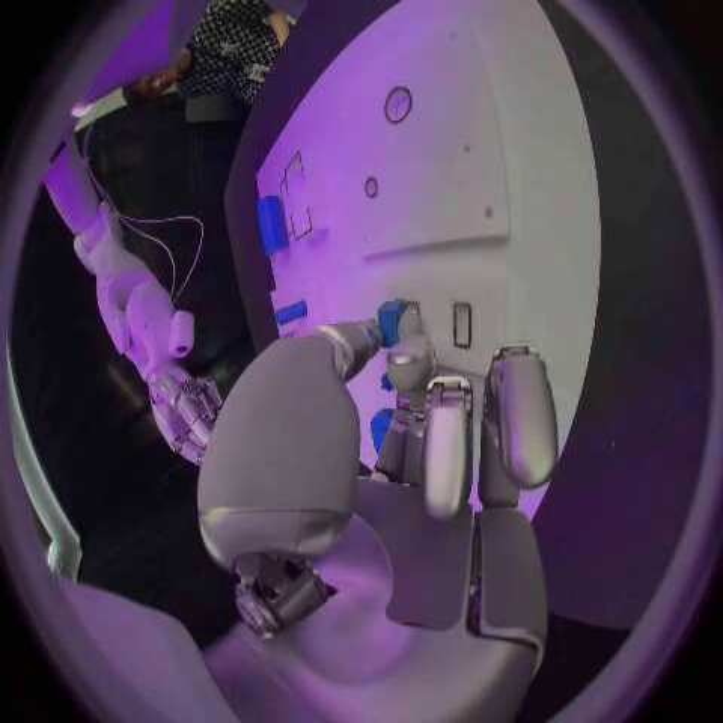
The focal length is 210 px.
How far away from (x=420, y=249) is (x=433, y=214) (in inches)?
0.87

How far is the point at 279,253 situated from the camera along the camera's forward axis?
264 mm

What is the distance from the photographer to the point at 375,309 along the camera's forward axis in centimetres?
16.5

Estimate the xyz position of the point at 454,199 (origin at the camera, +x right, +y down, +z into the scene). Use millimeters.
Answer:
(51, -74, 95)

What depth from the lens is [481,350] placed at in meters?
0.113

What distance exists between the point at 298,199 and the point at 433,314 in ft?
0.520

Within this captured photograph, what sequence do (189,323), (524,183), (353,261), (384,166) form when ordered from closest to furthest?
(524,183), (384,166), (353,261), (189,323)

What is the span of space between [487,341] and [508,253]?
1.67 inches

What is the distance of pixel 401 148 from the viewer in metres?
0.103

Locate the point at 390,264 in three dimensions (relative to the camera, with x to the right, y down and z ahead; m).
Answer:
(0.020, -0.058, 0.145)

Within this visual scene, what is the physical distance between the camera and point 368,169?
12.5 cm

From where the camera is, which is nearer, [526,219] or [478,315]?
[526,219]

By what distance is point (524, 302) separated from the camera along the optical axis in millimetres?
90

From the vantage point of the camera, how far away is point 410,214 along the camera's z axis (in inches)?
4.57

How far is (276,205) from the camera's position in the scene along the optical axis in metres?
0.213

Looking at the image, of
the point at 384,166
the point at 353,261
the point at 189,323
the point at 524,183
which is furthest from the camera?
the point at 189,323

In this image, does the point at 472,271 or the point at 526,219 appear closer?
the point at 526,219

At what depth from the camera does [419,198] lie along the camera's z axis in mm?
108

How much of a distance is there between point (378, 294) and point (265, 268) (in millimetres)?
267

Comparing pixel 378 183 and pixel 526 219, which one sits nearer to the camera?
pixel 526 219

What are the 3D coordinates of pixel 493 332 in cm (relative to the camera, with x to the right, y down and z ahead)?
(7.5, -1.4, 10.5)

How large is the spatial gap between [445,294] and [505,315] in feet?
0.125

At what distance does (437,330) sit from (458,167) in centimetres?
8.2
